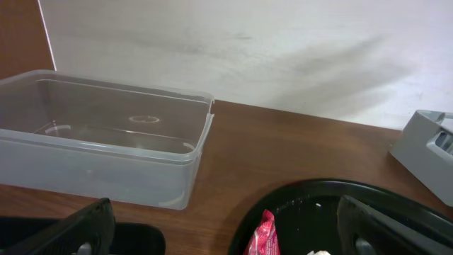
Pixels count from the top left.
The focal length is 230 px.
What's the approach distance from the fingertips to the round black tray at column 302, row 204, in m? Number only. 0.177
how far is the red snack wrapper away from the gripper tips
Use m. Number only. 0.164
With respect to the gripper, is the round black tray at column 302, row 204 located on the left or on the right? right
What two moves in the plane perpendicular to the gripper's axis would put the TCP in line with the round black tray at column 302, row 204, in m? 0.108 right; 0.171 down
